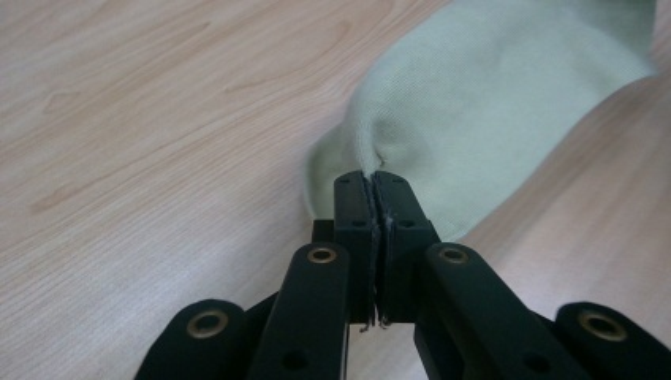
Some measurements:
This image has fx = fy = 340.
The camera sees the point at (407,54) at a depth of 131 millimetres.
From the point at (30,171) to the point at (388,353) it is 205 millimetres.
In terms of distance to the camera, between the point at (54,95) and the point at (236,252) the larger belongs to the point at (54,95).
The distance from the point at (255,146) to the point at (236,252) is 61 millimetres.
